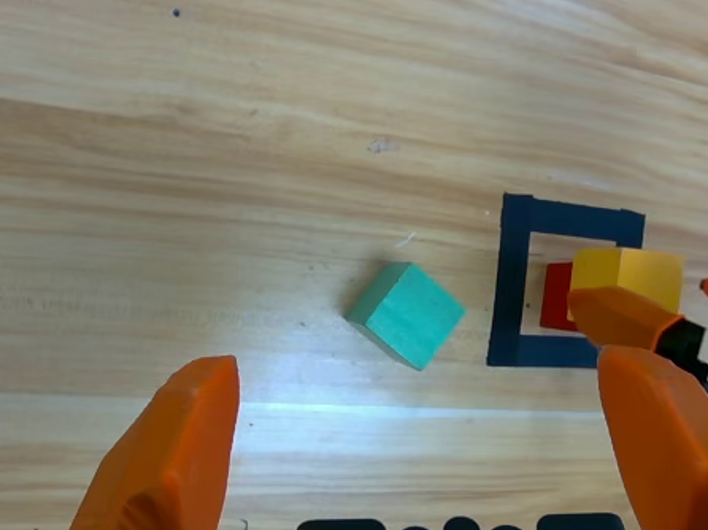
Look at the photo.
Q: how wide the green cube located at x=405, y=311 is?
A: 52 mm
